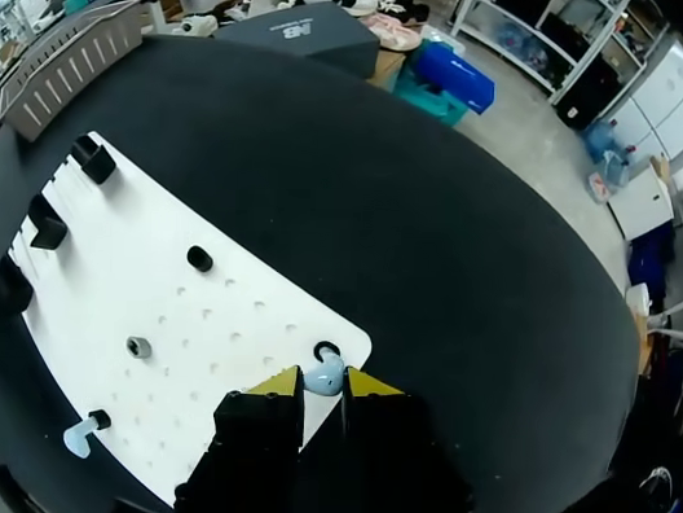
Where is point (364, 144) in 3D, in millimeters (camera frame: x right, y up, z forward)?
(17, 80, 183)

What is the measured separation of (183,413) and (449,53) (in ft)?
4.276

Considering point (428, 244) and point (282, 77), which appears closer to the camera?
point (428, 244)

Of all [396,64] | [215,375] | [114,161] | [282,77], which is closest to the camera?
[215,375]

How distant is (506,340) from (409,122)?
17.8 cm

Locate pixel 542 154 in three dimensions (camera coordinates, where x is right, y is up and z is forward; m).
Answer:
(1.403, 0.710, 1.419)

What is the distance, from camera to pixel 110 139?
0.161 m

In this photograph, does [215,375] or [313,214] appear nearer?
[215,375]

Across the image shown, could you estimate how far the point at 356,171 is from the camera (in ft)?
0.571

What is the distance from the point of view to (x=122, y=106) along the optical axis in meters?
0.175

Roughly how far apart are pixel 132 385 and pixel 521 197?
0.310 meters

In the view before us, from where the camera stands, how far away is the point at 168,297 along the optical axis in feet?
0.410

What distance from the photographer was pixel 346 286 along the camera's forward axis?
0.487 ft

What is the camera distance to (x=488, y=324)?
0.504ft

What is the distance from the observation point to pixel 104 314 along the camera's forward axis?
0.374ft

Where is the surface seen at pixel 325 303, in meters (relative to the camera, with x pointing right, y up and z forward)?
(-0.009, -0.025, 0.144)

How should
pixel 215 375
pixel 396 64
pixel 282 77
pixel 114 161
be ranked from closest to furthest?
pixel 215 375 → pixel 114 161 → pixel 282 77 → pixel 396 64

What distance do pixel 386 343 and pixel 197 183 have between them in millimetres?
153

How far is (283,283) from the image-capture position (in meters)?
0.136

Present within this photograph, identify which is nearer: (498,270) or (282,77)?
(498,270)

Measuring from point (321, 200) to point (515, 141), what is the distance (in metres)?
1.826

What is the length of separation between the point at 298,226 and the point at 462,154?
0.481 ft

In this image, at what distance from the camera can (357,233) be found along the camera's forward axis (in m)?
0.159
